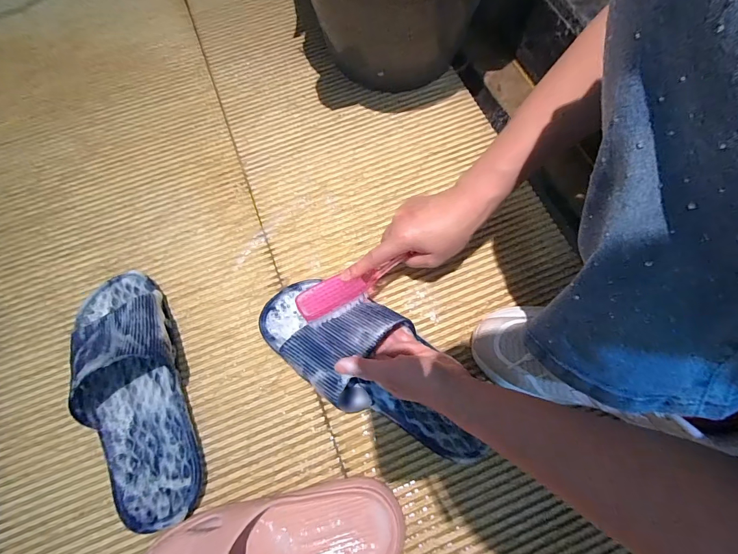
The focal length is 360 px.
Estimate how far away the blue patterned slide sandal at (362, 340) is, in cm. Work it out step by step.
Edge pixels: (270, 347), (488, 447)
Physical span ≈ 25.3 cm
Apparent span = sqrt((488 - 270)^2 + (447 - 347)^2) = 240 px
Depth = focal length * physical span / apparent span = 360 * 25.3 / 240 = 38.0 cm
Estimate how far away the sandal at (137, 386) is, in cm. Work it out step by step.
Edge pixels: (105, 282), (157, 532)
Physical span ≈ 26.3 cm
Apparent span = sqrt((157 - 105)^2 + (532 - 282)^2) = 255 px
Depth = focal length * physical span / apparent span = 360 * 26.3 / 255 = 37.1 cm
